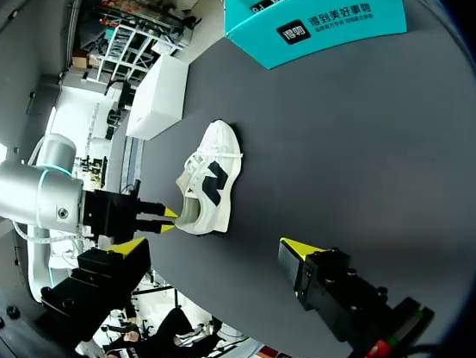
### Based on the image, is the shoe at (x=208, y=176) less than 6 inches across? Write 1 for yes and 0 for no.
1

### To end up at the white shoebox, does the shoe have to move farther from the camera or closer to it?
farther

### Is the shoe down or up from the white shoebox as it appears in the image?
down

